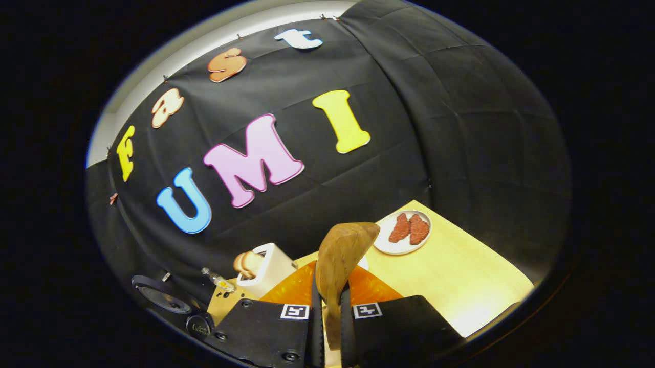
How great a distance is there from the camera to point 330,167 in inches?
27.43

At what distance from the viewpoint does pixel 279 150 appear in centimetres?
63.4

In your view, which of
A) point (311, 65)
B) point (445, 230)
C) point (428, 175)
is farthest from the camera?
point (428, 175)

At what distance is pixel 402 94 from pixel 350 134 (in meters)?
0.403

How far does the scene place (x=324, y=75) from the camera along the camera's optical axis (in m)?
0.597

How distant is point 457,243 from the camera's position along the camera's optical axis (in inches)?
12.77

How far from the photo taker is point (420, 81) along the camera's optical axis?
512 mm

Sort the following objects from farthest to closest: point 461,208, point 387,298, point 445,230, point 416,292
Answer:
point 461,208, point 445,230, point 416,292, point 387,298

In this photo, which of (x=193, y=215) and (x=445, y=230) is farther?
(x=193, y=215)

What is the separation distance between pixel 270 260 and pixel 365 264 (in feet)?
0.996

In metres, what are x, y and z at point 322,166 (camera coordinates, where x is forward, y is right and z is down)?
(0.688, -0.027, -0.104)

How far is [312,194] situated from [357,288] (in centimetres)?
62.6

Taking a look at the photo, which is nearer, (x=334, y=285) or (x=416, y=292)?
(x=334, y=285)

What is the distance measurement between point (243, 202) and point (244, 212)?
5.9 centimetres

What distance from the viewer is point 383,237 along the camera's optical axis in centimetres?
52.1

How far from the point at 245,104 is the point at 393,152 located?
29.22 inches

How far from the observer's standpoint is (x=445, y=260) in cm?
30.6

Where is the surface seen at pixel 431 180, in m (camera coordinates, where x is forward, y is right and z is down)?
(0.808, 0.590, -0.048)

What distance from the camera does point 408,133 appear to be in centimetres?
74.5

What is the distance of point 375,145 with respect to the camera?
720mm

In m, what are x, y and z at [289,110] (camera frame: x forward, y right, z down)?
(0.609, -0.166, -0.372)

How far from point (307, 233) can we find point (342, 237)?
0.695 m
